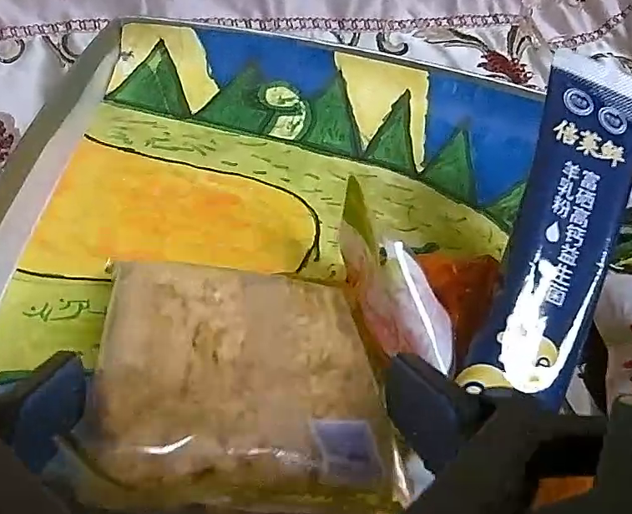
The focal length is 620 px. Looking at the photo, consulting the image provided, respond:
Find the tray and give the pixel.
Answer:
[56,125]

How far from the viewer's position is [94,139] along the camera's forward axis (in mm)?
278

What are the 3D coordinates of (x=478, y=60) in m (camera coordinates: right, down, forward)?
(0.108, -0.124, 0.379)

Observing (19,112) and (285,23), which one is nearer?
(19,112)

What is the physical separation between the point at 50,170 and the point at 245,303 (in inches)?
4.63

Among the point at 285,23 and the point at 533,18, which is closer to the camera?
the point at 285,23

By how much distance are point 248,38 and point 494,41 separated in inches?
7.10

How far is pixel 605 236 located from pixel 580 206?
0.045 ft

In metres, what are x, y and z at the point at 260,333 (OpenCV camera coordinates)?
(-0.016, 0.023, 0.182)

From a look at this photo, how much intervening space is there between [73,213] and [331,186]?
11.9 cm

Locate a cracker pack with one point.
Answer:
(231, 368)

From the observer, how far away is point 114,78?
12.22 inches

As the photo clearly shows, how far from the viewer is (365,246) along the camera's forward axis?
0.207 m

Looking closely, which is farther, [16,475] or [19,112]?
[19,112]

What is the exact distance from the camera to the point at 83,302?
0.701 ft

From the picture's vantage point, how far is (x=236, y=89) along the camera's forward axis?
31.9 cm

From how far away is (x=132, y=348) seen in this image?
0.541 ft

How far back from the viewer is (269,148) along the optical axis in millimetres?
302

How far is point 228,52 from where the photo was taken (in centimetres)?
32.3
